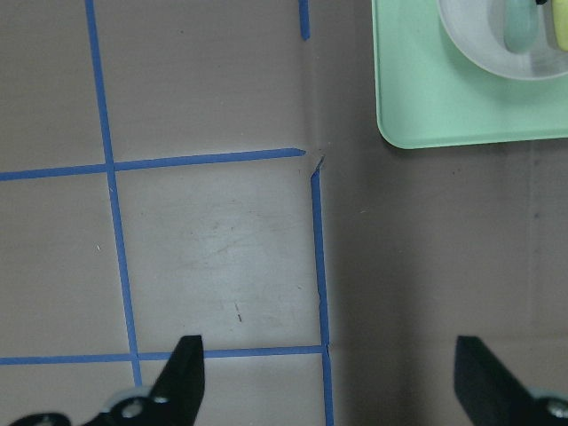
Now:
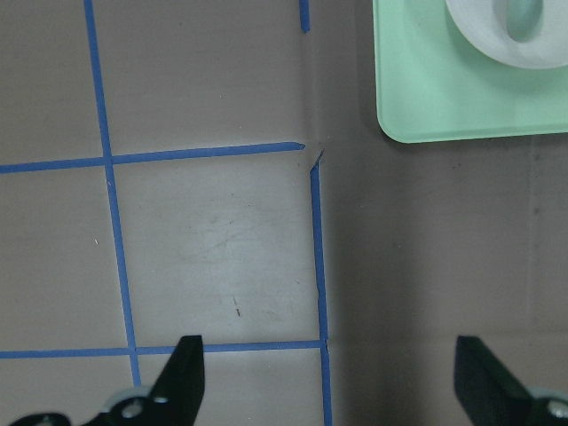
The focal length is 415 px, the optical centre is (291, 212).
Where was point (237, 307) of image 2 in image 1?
[238, 313]
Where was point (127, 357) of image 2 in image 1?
[128, 363]
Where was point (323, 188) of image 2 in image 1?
[324, 194]
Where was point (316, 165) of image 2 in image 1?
[317, 171]
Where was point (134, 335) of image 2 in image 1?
[136, 340]
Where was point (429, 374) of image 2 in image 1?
[431, 379]
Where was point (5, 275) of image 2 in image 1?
[8, 282]
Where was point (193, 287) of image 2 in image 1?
[195, 293]
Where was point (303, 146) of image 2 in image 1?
[303, 153]
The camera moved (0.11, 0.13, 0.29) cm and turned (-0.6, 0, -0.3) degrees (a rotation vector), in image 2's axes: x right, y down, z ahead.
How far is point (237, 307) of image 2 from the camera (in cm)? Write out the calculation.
Match in image 1: (238, 313)
Lens distortion: small
Without the rotation = (238, 313) rotated by (0.6, 0, 0.3) degrees = (238, 308)
Parallax in x = 238 − 237 = 1 px, too small to triangulate
Depth ≈ 50.8 cm
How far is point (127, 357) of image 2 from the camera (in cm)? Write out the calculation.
Match in image 1: (128, 363)
Lens distortion: small
Without the rotation = (128, 363) rotated by (0.6, 0, 0.3) degrees = (128, 357)
Parallax in x = 128 − 127 = 1 px, too small to triangulate
Depth ≈ 52.8 cm
